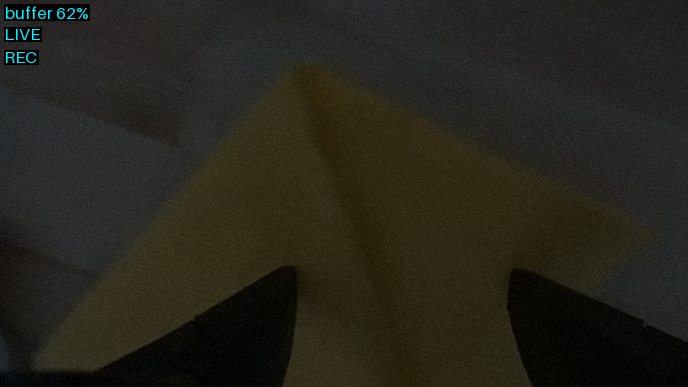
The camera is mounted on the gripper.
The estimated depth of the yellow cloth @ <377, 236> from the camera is 0.111 m.
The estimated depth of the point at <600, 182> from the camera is 0.103 m.
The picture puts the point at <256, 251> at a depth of 0.114 m.
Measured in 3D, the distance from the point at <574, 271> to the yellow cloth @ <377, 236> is 0.050 m.
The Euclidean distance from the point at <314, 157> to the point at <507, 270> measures 0.056 m.
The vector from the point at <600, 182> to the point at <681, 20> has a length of 0.039 m.
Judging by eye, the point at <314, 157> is 0.107 m from the camera.
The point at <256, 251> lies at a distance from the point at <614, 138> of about 0.092 m.
